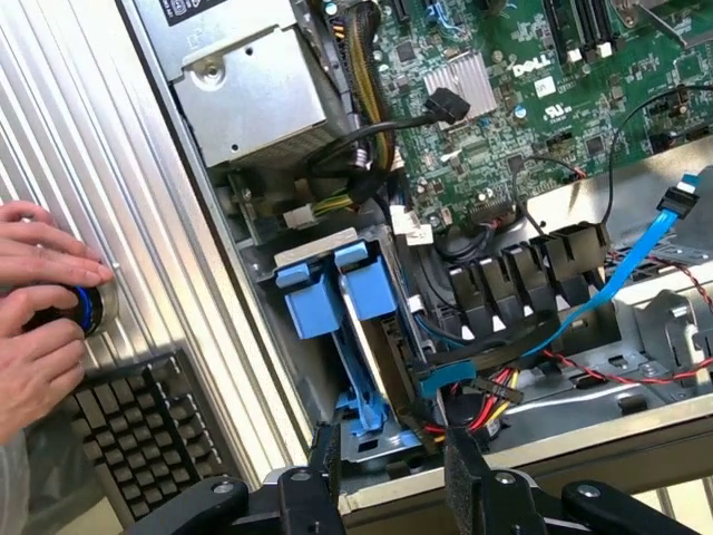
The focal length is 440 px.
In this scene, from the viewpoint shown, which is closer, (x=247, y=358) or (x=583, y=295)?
(x=583, y=295)

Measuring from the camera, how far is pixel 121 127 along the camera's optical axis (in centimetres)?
38.8

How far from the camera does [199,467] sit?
0.402 m

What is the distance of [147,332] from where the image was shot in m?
0.423

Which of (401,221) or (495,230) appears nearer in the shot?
(401,221)

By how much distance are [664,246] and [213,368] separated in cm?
38.8

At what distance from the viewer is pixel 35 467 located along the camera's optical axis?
0.428m

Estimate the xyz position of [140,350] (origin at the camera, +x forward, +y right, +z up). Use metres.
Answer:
(0.423, -0.208, -0.075)

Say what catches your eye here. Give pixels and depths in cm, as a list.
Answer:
- keyboard [145,436]: 40.0 cm
- disk [374,333]: 23.7 cm

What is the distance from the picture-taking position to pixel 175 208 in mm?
396

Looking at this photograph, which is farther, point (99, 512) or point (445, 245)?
point (99, 512)

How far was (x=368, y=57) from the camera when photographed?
0.257 meters

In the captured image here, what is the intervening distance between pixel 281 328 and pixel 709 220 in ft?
0.874

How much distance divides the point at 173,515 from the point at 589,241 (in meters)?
0.269

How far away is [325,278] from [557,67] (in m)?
0.243

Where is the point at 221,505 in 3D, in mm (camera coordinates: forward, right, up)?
(86, -27, -46)

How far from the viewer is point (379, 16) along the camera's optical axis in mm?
271

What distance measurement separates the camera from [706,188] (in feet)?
0.854
